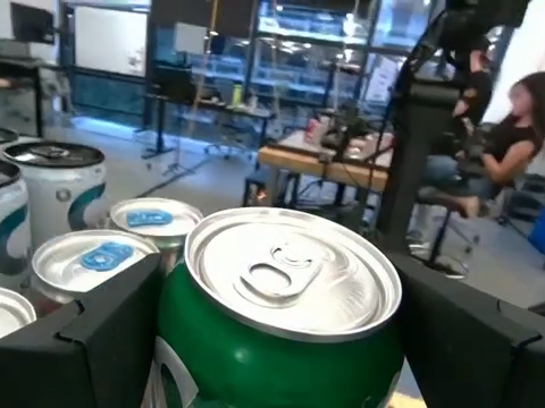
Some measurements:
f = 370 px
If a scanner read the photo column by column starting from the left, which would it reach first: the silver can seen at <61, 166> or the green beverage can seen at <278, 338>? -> the silver can
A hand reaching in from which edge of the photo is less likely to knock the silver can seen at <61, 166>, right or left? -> right
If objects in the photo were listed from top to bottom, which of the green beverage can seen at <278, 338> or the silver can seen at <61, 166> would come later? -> the green beverage can
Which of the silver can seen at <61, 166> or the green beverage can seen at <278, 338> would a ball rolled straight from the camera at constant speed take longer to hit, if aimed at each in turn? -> the silver can
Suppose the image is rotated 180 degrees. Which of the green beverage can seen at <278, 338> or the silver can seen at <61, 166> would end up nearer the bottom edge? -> the silver can
